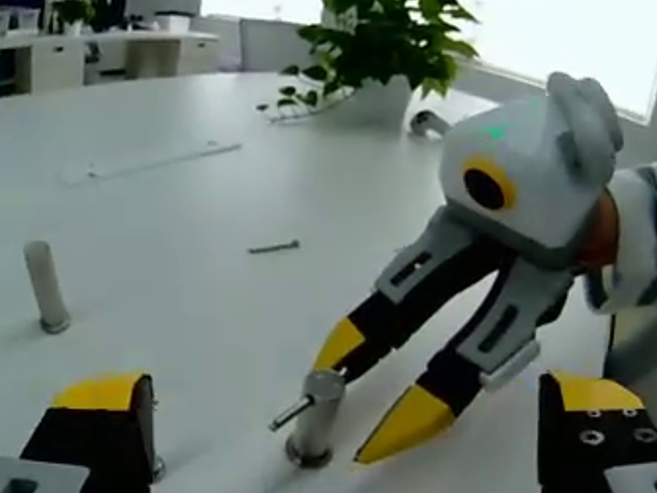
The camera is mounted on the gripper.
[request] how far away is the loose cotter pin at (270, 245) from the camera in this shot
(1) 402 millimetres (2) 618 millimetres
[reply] (1) 402 millimetres
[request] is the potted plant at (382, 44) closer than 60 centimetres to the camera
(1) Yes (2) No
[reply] (2) No
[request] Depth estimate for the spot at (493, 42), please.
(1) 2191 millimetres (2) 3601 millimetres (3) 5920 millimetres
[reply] (1) 2191 millimetres
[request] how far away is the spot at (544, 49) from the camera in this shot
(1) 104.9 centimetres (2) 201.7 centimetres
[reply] (2) 201.7 centimetres
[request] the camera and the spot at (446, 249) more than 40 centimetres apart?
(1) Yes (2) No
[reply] (2) No
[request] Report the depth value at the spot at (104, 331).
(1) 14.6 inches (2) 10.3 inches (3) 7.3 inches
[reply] (2) 10.3 inches
